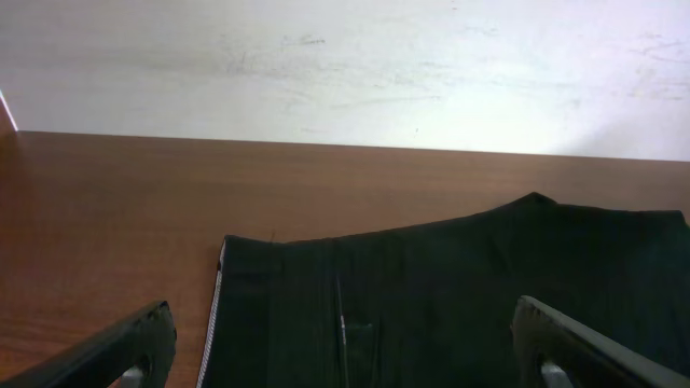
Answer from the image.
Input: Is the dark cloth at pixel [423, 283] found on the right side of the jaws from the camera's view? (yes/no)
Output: yes
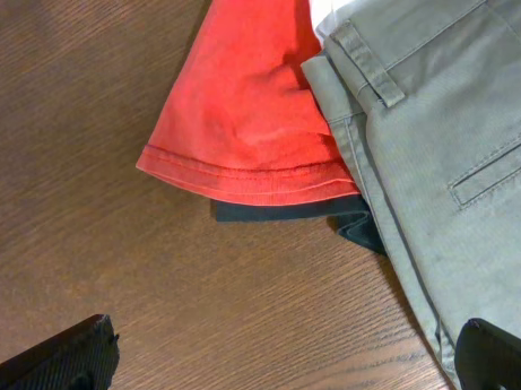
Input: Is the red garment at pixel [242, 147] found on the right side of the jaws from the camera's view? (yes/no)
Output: no
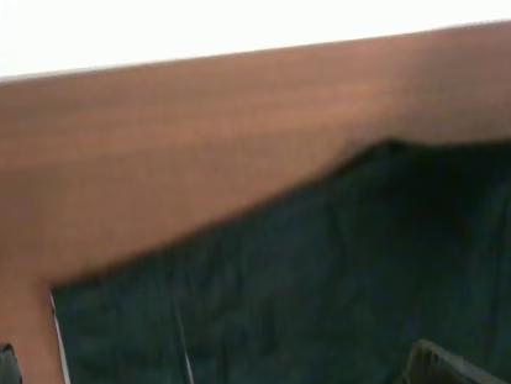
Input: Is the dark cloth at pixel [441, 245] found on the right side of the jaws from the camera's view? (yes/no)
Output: yes
